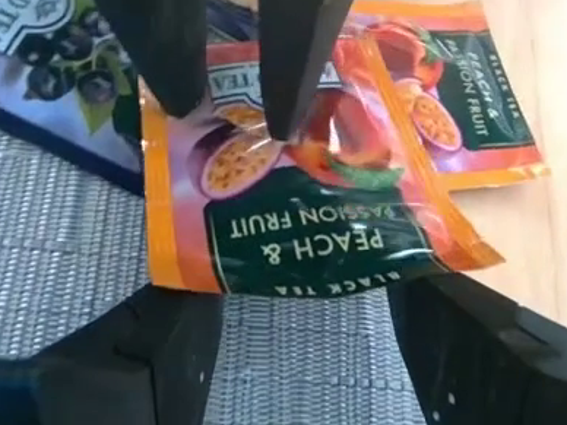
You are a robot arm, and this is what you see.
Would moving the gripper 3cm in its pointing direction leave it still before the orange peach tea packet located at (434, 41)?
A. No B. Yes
B

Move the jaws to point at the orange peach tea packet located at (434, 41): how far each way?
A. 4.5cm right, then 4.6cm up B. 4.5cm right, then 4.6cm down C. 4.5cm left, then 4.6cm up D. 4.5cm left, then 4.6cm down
A

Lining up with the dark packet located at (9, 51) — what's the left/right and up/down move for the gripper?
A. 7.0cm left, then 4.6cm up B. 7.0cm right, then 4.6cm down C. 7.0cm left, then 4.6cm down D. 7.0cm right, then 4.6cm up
A

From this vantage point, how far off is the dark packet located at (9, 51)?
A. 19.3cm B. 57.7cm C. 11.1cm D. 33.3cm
C

